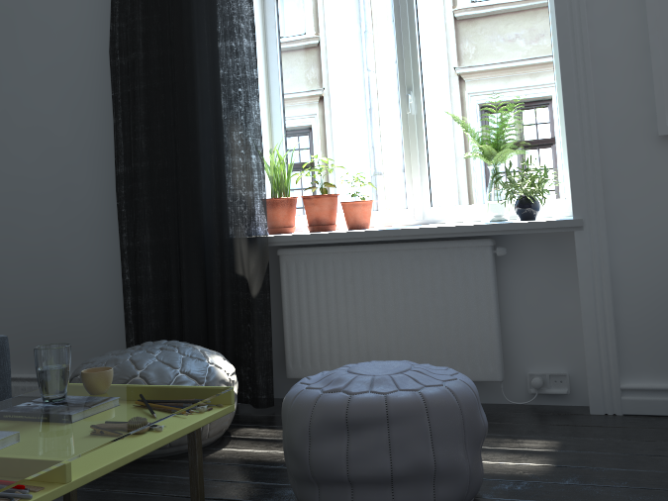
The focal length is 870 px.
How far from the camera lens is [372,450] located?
2428 mm

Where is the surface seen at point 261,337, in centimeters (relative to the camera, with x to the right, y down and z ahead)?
(-32, 38, 394)

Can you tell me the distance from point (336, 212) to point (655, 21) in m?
1.81

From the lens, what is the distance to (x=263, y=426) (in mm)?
3705

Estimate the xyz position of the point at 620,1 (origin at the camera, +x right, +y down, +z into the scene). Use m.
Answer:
(1.15, -1.00, 3.43)

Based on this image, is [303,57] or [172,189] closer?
[172,189]

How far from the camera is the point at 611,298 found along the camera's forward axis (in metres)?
3.51

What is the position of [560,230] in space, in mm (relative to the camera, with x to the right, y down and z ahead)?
(915, -85, 3557)

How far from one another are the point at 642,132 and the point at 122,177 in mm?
2376

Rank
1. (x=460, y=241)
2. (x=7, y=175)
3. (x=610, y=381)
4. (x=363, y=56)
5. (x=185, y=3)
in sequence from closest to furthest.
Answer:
1. (x=610, y=381)
2. (x=460, y=241)
3. (x=185, y=3)
4. (x=363, y=56)
5. (x=7, y=175)

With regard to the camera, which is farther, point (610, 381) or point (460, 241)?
point (460, 241)

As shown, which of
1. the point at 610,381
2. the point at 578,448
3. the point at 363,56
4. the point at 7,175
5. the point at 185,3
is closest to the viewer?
the point at 578,448

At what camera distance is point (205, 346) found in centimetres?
411

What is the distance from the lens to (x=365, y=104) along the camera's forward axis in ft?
14.3

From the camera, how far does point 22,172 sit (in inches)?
181

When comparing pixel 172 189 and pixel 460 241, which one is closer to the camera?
pixel 460 241

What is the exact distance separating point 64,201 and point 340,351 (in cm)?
167

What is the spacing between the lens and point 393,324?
3902mm

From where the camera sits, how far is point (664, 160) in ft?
11.2

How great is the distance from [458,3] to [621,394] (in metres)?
1.93

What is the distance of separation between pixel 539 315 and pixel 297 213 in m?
1.40

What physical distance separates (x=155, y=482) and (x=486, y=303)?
1536mm

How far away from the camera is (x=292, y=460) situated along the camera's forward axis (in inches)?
102
